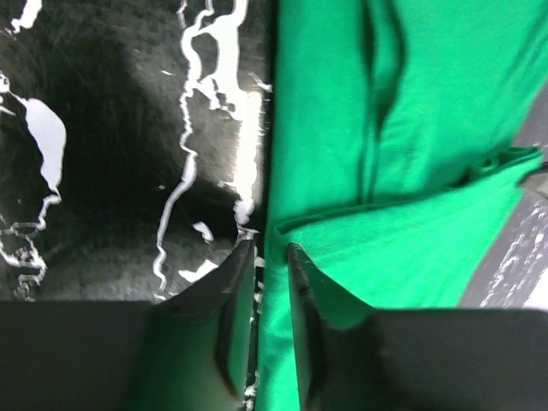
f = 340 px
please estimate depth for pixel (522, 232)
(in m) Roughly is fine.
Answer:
Maybe 0.42 meters.
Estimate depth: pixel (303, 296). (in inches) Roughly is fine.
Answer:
4 inches from the camera.
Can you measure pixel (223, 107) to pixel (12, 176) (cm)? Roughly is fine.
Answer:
~7 centimeters
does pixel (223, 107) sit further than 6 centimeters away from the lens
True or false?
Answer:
True.
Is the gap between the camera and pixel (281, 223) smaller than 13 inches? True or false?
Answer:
True.
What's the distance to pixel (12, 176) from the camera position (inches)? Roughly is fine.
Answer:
About 4 inches from the camera.
